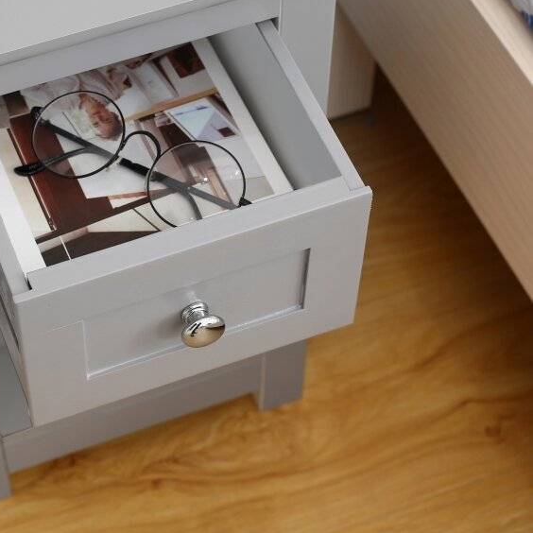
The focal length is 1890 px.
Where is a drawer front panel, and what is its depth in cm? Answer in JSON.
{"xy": [245, 296], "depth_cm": 108.0}
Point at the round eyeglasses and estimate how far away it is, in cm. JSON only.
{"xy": [103, 144], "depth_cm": 112.3}
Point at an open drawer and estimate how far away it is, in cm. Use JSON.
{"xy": [181, 266], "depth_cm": 102.6}
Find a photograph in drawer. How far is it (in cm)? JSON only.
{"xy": [126, 150], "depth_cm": 111.8}
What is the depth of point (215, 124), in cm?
112.2
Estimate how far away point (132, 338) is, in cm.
107.4
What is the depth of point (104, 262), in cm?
101.3
